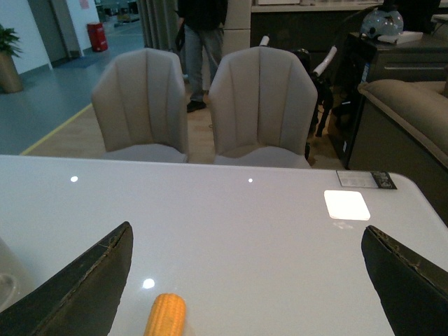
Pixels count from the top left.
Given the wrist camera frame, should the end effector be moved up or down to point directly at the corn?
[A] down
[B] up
A
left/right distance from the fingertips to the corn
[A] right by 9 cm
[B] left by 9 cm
B
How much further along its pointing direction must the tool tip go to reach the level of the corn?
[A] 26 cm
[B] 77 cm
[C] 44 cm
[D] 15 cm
D
